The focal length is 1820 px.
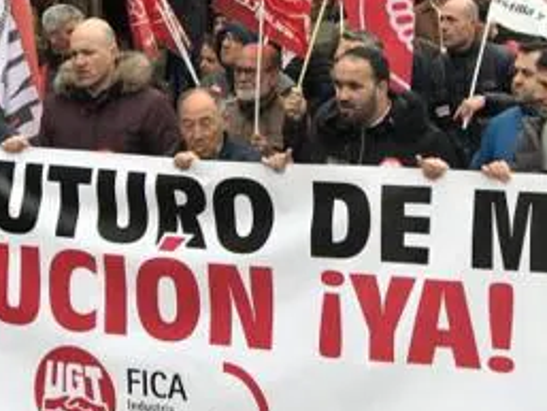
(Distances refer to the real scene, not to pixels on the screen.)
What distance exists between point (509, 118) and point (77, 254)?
165 centimetres

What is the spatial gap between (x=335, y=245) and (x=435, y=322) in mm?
443

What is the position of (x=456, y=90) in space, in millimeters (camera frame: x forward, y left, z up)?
(9496, -959, 602)

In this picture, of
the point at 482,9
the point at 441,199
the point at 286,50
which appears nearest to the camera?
the point at 441,199

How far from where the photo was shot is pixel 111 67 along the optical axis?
706cm

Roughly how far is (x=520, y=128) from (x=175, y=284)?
136cm

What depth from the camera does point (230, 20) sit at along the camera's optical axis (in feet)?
41.5

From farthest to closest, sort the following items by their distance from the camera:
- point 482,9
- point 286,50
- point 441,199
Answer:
point 482,9 → point 286,50 → point 441,199

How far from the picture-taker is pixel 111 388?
6.61m

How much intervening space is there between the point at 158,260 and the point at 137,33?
4.64m

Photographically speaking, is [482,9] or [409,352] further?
[482,9]

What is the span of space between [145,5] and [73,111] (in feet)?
12.5

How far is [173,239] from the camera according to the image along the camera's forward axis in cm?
650

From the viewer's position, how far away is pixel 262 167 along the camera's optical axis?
6348 millimetres

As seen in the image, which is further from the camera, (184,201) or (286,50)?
(286,50)

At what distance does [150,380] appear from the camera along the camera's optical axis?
21.5 ft

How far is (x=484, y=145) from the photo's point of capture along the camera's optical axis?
6.70 meters

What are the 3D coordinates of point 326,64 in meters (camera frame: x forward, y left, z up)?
(9.91, -0.29, 0.77)

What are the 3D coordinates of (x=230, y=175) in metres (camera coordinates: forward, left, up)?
(6.40, 0.15, 0.10)

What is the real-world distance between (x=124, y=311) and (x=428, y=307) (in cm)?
115

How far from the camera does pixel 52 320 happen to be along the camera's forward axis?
668cm

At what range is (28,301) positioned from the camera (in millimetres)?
6709

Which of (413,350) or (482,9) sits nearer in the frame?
(413,350)
